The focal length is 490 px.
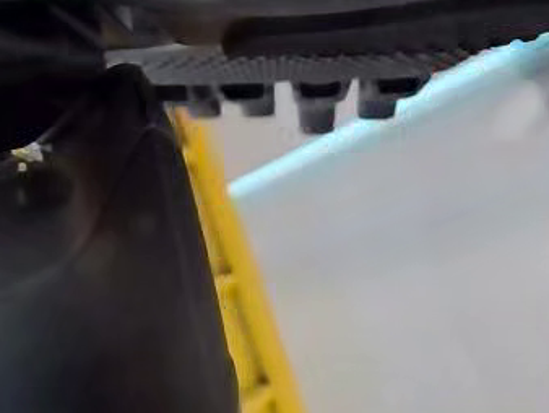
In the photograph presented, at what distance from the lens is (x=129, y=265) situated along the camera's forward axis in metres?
0.067

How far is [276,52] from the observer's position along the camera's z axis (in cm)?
7.8

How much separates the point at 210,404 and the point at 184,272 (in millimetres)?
23

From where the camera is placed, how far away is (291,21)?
7.1 centimetres

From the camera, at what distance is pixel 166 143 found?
75 millimetres

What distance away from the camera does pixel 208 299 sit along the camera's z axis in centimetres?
8.2

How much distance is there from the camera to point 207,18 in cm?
6.7

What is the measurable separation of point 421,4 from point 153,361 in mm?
62

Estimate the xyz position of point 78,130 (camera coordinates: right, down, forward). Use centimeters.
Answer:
(-2.6, -1.0, 6.3)

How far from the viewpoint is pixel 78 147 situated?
0.205ft

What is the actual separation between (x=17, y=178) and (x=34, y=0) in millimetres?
25

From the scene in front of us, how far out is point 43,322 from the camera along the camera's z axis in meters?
0.061

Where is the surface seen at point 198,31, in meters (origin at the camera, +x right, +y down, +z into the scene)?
(-0.011, -0.026, 0.072)

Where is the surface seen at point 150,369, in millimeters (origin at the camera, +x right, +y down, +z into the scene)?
(-18, 23, 72)

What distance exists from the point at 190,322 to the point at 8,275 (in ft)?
0.096

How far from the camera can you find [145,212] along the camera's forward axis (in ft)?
0.229

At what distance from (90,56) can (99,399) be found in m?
0.048
